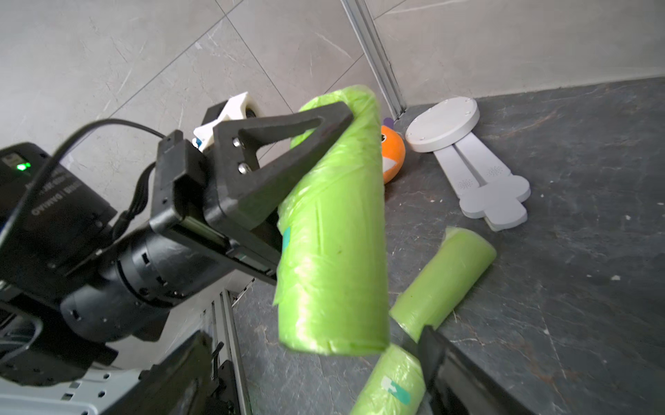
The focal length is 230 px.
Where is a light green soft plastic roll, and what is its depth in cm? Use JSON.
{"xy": [331, 294], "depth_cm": 9.1}
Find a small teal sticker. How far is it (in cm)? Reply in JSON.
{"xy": [389, 385], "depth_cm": 23.3}
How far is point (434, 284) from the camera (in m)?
0.273
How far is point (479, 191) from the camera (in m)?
0.328
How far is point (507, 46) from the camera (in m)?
0.432
